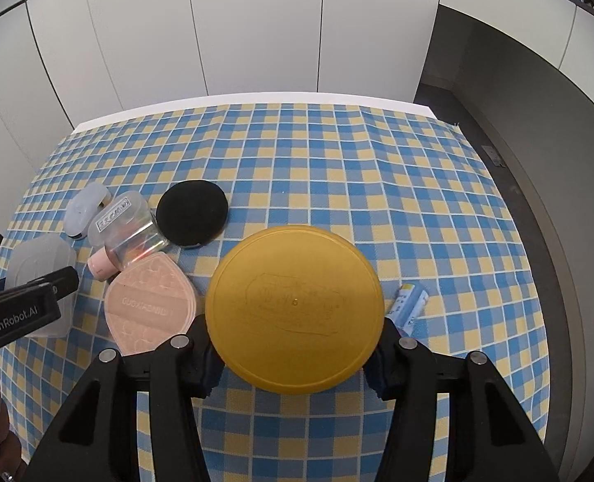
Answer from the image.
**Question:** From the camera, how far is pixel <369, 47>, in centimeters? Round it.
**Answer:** 72 cm

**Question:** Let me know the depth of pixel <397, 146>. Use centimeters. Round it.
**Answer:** 21 cm

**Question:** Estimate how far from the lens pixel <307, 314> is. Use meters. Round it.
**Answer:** 0.07 m

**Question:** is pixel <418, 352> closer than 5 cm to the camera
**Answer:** no

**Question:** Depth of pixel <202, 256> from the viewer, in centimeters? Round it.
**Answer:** 15 cm

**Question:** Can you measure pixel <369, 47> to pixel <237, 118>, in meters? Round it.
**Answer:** 0.85 m

